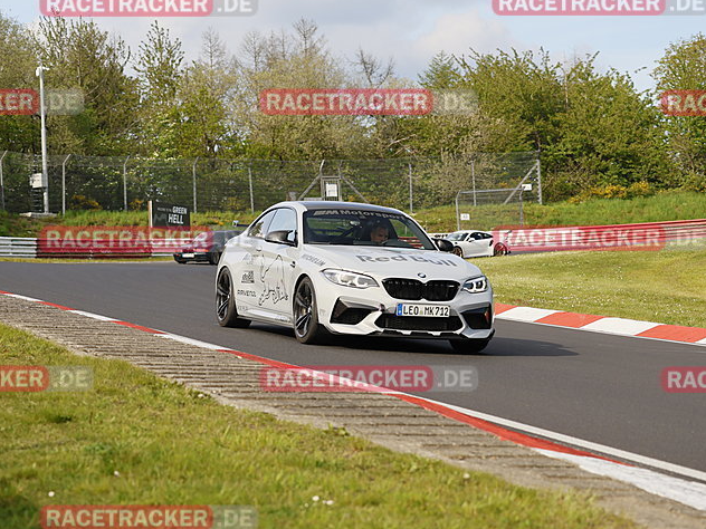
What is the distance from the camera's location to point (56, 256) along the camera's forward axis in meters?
41.9

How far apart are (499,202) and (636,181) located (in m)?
13.0

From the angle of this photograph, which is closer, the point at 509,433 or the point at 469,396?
the point at 509,433

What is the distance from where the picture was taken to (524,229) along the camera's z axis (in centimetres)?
5240

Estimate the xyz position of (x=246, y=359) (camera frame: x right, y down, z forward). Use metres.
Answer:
(-0.95, 0.85, 9.59)

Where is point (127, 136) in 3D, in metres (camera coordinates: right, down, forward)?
(-15.66, -8.90, 74.85)

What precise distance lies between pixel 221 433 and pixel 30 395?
1.80 meters

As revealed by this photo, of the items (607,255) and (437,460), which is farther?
(607,255)

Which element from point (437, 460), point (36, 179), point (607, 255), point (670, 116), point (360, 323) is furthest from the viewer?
point (670, 116)

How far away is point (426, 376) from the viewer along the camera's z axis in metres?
9.39

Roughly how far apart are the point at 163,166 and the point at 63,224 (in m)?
5.25

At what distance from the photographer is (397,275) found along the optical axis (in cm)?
1116

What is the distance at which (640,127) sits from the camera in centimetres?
6386

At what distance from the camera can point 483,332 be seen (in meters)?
11.5

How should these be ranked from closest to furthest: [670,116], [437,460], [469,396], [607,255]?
1. [437,460]
2. [469,396]
3. [607,255]
4. [670,116]

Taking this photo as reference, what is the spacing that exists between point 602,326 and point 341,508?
37.9 feet

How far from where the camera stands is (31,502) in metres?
4.50

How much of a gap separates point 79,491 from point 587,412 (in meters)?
4.35

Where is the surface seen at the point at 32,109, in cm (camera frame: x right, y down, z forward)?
(-1852, -896, 6236)

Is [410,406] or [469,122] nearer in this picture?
[410,406]

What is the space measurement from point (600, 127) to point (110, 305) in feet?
172

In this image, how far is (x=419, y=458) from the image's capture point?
5.52 m

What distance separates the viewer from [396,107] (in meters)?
73.4
